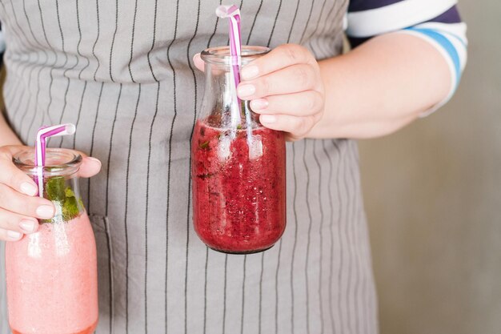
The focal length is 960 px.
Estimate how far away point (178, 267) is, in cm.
79.9
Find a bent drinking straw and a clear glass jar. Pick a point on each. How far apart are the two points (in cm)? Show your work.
Bent drinking straw: pixel (234, 54), depth ≈ 68.5 cm
Clear glass jar: pixel (236, 165), depth ≈ 70.2 cm
Difference across the image ≈ 7.9 cm
Depth difference = 70.2 - 68.5 = 1.7 cm
Distance = √(difference across the image² + depth difference²) = √(7.9² + 1.7²) = 8.1 cm
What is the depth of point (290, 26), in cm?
80.0
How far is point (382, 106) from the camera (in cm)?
85.2
